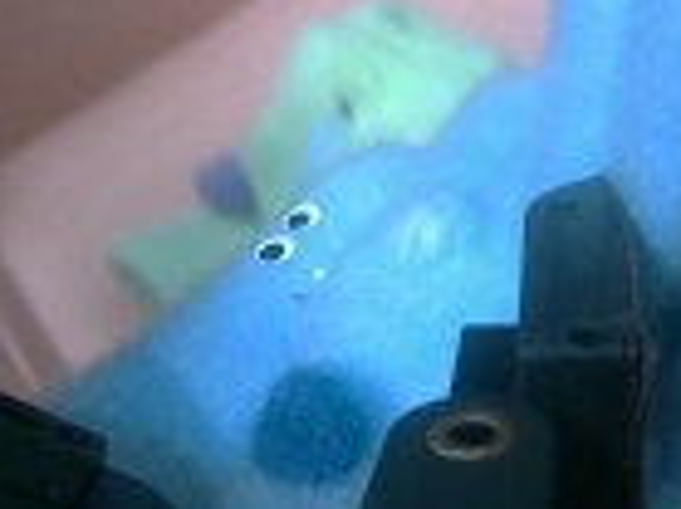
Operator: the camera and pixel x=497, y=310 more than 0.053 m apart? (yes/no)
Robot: Yes.
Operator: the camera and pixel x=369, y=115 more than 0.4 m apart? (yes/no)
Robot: No.
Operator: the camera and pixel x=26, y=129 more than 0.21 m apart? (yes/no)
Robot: Yes.
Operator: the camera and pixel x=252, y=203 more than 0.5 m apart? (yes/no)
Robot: No.
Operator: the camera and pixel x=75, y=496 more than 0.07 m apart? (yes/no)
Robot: Yes.
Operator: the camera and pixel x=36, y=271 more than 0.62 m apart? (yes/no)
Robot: No.
